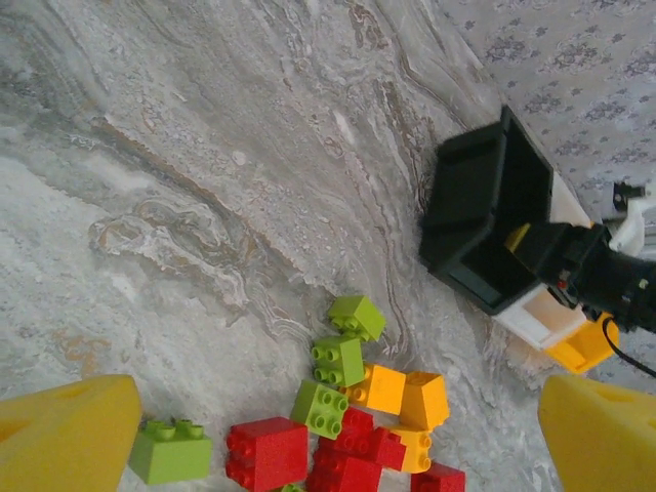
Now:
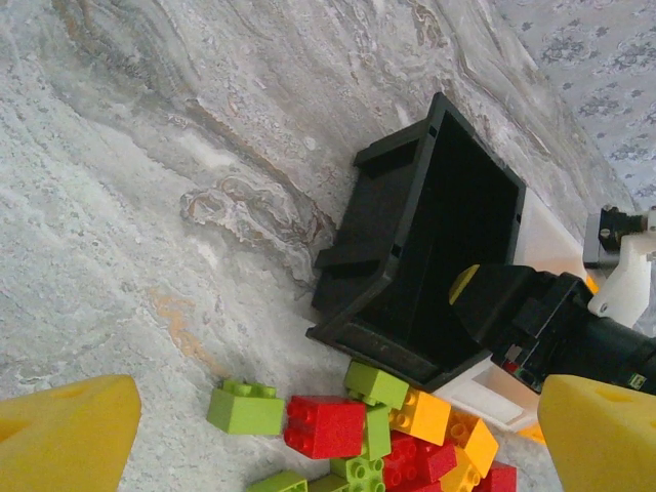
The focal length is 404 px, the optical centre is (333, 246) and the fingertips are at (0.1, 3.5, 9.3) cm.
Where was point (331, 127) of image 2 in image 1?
[263, 139]
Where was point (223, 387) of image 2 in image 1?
[146, 430]
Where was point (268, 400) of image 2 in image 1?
[193, 442]
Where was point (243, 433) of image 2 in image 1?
[166, 481]
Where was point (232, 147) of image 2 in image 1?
[148, 167]
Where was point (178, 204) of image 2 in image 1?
[87, 235]
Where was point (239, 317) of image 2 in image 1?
[163, 351]
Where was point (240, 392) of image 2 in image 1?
[162, 436]
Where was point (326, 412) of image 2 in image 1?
[265, 443]
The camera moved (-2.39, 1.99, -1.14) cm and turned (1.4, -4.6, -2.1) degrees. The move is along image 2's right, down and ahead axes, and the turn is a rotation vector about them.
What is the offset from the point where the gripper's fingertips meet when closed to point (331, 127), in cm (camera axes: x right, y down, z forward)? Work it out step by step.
In image 1: (263, 139)
Lens distortion: small
Without the rotation = (263, 139) rotated by (-1.4, 4.6, 2.1) degrees = (300, 149)
Parallax in x = 300 − 331 = -31 px
Pixels from centre = 300 − 333 = -33 px
Depth = (focal length × move right − pixels from centre × move ahead) / parallax = (404 × (-2.39) − (-33) × (-1.14)) / (-31) = (-965.56 − 37.62) / (-31) = -1003.18 / (-31) = 32.4 cm
Right of the camera = (x − centre x) × depth / focal length = (331 − 333) × 32.4 / 404 = -0.2 cm
Down from the camera = (y − centre y) × depth / focal length = (127 − 246) × 32.4 / 404 = -9.5 cm
Offset = (right, down, depth) − fingertips = (-0.2, -9.5, 32.4) − (0.1, 3.5, 9.3) = (-0.3, -13.0, 23.1) cm
Would the fingertips close on that exact spot? no
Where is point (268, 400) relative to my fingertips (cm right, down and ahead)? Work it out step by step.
In image 1: (193, 442)
Lens distortion: small
Without the rotation = (193, 442) rotated by (-1.4, 4.6, 2.1) degrees = (220, 445)
Parallax in x = 220 − 268 = -48 px
Pixels from centre = 220 − 333 = -113 px
Depth = (focal length × move right − pixels from centre × move ahead) / parallax = (404 × (-2.39) − (-113) × (-1.14)) / (-48) = (-965.56 − 128.82) / (-48) = -1094.38 / (-48) = 22.8 cm
Right of the camera = (x − centre x) × depth / focal length = (268 − 333) × 22.8 / 404 = -3.7 cm
Down from the camera = (y − centre y) × depth / focal length = (400 − 246) × 22.8 / 404 = 8.7 cm
Offset = (right, down, depth) − fingertips = (-3.7, 8.7, 22.8) − (0.1, 3.5, 9.3) = (-3.8, 5.2, 13.5) cm
Would the fingertips close on that exact spot? no
